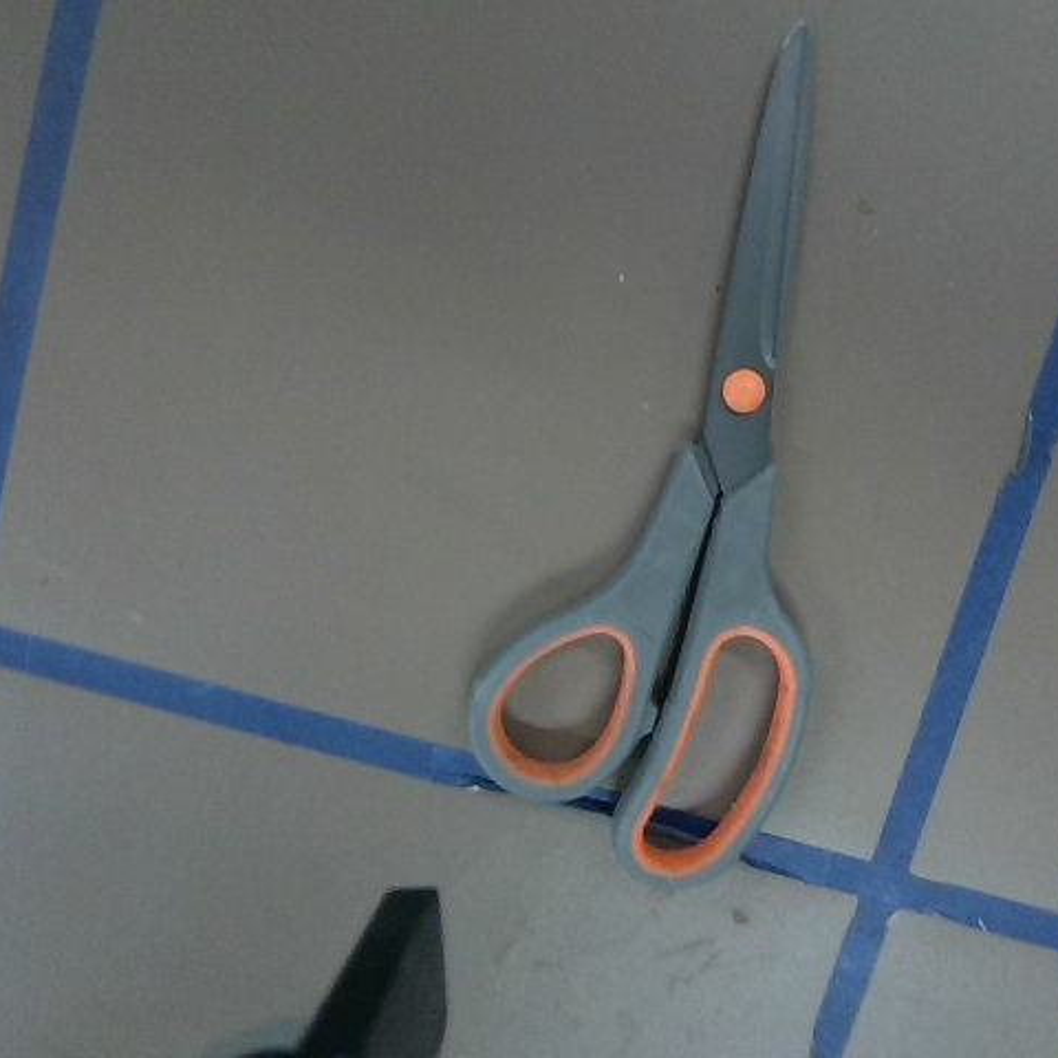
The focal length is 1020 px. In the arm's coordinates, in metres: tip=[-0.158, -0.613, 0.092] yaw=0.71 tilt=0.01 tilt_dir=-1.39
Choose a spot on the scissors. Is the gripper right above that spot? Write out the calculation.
Scissors: pixel (693, 594)
Going straight down, the gripper lands at: (723, 720)
Offset right in the picture ≈ -0.007 m
Offset up in the picture ≈ 0.032 m
Picture right, in the arm's axes = (cos(yaw), sin(yaw)) = (cos(0.71), sin(0.71)) = (0.758, 0.652)
Picture up, in the arm's axes = (-sin(yaw), cos(yaw)) = (-0.652, 0.758)
Move = offset right · picture right + offset up · picture up = -0.007 · (0.758, 0.652) + 0.032 · (-0.652, 0.758) = (-0.026, 0.020) m
Goal = tip + move = (-0.158, -0.613) + (-0.026, 0.020) = (-0.184, -0.593) m
Distance to move = √((-0.026)² + 0.020²) = 0.033 m
Lined up (within 0.02 m)? 0.033 ≥ 0.02, so no
